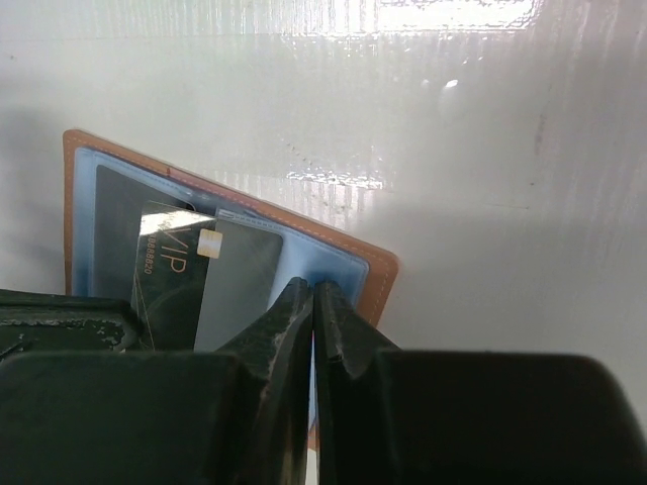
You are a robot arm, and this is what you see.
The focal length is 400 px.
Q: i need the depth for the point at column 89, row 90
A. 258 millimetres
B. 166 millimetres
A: B. 166 millimetres
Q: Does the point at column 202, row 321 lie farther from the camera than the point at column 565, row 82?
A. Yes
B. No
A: A. Yes
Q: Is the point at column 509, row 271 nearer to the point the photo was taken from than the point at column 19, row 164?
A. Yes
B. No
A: A. Yes
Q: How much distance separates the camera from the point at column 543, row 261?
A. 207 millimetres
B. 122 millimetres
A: B. 122 millimetres
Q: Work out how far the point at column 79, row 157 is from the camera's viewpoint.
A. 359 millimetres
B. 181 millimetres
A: B. 181 millimetres
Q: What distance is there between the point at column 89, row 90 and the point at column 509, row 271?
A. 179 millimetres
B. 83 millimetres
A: A. 179 millimetres
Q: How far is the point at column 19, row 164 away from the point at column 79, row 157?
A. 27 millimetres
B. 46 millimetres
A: B. 46 millimetres
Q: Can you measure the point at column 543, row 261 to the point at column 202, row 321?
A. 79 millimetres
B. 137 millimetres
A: B. 137 millimetres
